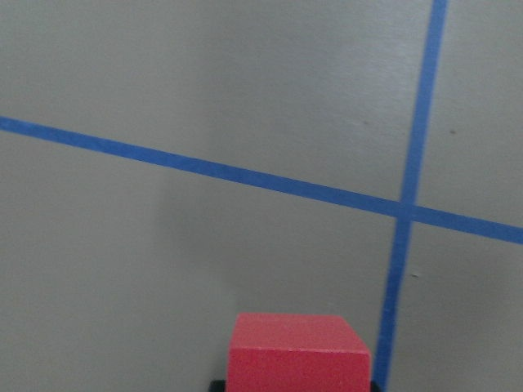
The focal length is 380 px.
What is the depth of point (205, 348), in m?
0.241
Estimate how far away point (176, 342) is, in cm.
24.4
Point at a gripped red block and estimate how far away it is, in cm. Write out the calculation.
Pixel: (280, 353)
Edge pixels: (229, 352), (368, 352)
Size in the image = 368 − 229 = 139 px
Real size ≈ 5.0 cm
Depth = focal length × real size ÷ size in the image = 380 × 5.0 ÷ 139 = 13.7 cm
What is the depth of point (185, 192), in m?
0.256
